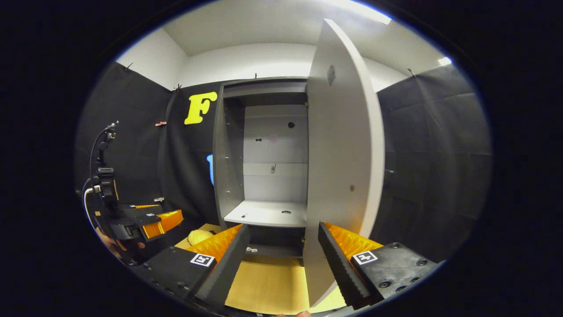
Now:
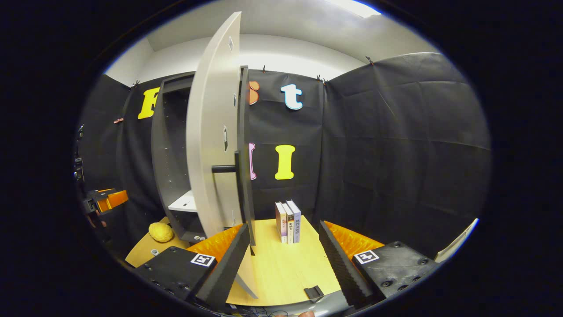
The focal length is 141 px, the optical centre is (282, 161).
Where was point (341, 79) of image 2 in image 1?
[388, 92]
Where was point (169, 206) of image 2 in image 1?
[224, 217]
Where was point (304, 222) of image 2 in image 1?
hidden
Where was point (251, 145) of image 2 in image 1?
hidden
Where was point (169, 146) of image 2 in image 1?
[233, 154]
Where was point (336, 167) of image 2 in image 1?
[386, 182]
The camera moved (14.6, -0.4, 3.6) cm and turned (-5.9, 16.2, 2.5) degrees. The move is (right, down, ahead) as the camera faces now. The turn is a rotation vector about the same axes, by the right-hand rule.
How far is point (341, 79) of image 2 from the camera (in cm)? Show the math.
In image 1: (388, 92)
Lens distortion: too large to triangulate
Depth by eye ≈ 111.5 cm
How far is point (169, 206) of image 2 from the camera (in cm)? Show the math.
In image 1: (224, 217)
Lens distortion: too large to triangulate
Depth by eye ≈ 51.4 cm
